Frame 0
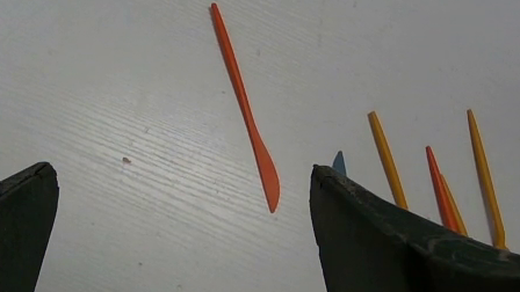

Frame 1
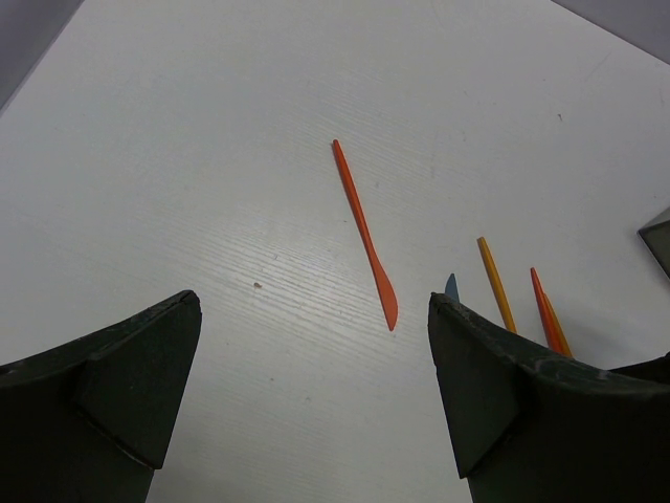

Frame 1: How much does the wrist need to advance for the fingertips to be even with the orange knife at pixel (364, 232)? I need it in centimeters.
18 centimeters
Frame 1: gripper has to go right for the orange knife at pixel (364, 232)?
yes
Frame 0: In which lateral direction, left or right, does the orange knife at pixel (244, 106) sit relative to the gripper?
right
